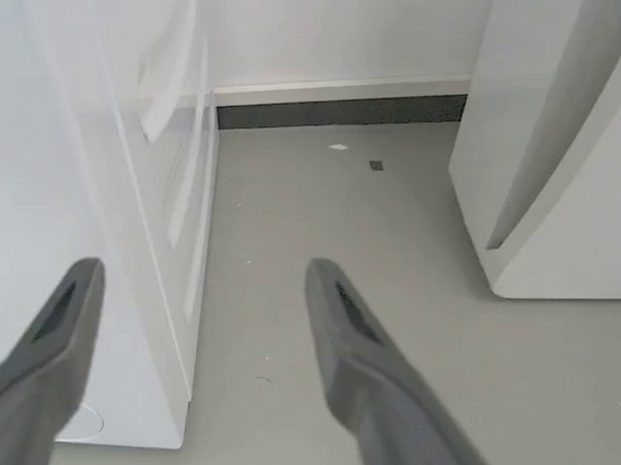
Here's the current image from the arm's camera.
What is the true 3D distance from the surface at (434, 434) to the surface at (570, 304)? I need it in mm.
The distance is about 564mm.
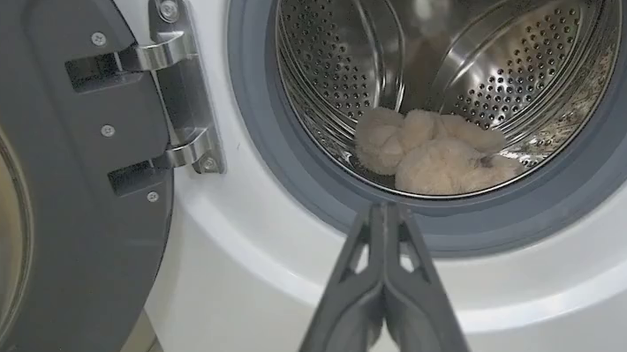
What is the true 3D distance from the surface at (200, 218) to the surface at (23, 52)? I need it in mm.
The distance is about 185mm.
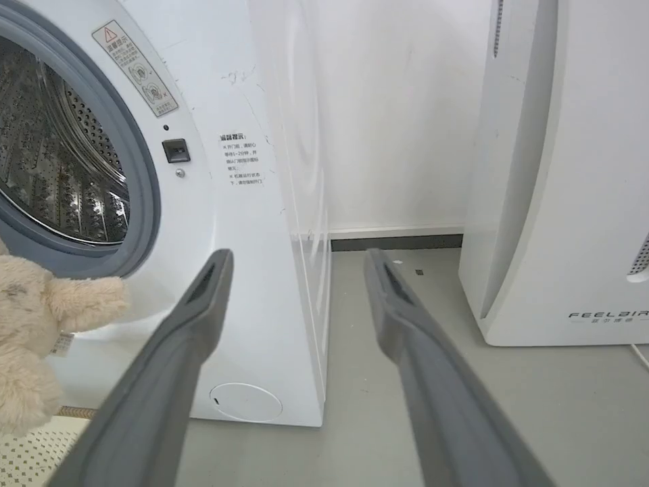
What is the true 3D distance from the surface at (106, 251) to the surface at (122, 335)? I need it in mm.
The distance is about 124mm.
